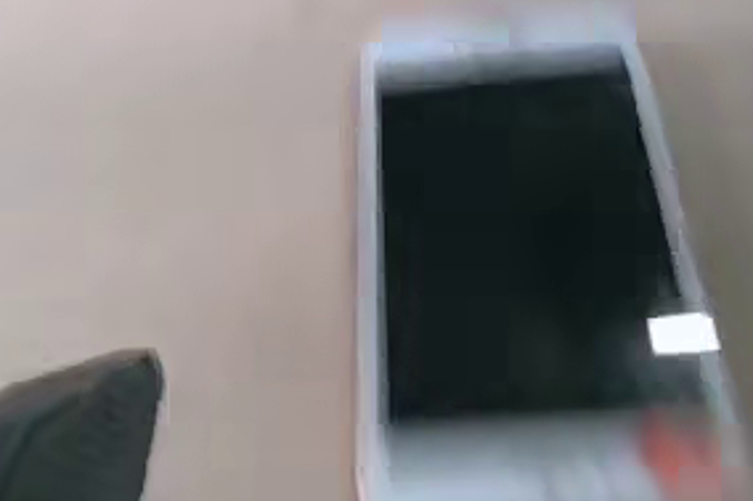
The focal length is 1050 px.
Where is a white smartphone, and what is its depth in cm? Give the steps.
Location: (544, 390)
Endpoints: (360, 308), (697, 276)
Span in the image = sqrt((697 - 360)**2 + (308 - 276)**2) = 339 px
Physical span ~ 5.5 cm
Distance = focal length * physical span / span in the image = 1050 * 5.5 / 339 = 17.0 cm
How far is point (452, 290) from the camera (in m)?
0.168
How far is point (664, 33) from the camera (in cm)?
20.5
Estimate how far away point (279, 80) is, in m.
0.202
